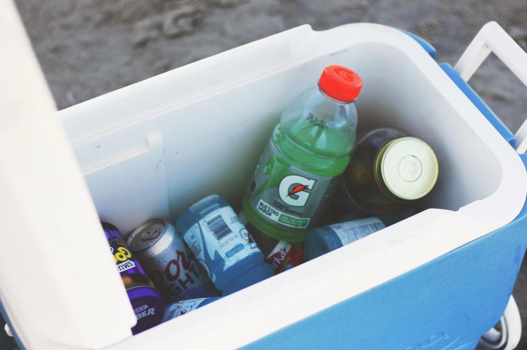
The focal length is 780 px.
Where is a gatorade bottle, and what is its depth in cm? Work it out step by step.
Position in the image: (305, 158)
Endpoints: (268, 234), (347, 68)
Size in the image = sqrt((347 - 268)**2 + (234 - 68)**2) = 184 px
Actual size ~ 21.4 cm
Distance = focal length * actual size / size in the image = 780 * 21.4 / 184 = 90.7 cm
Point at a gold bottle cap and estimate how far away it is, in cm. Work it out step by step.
Position in the image: (406, 168)
Endpoints: (384, 145), (429, 191)
Size in the image = sqrt((429 - 384)**2 + (191 - 145)**2) = 64 px
Actual size ~ 7.3 cm
Distance = focal length * actual size / size in the image = 780 * 7.3 / 64 = 89.0 cm
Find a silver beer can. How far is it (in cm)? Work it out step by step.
Position in the image: (170, 262)
Endpoints: (139, 226), (200, 297)
Size in the image = sqrt((200 - 139)**2 + (297 - 226)**2) = 94 px
Actual size ~ 10.9 cm
Distance = focal length * actual size / size in the image = 780 * 10.9 / 94 = 90.4 cm
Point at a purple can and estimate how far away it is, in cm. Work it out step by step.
Position in the image: (135, 282)
Endpoints: (106, 222), (154, 324)
Size in the image = sqrt((154 - 106)**2 + (324 - 222)**2) = 113 px
Actual size ~ 11.9 cm
Distance = focal length * actual size / size in the image = 780 * 11.9 / 113 = 82.1 cm
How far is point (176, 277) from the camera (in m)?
0.900
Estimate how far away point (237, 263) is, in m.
0.862
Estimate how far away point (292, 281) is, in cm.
71.5
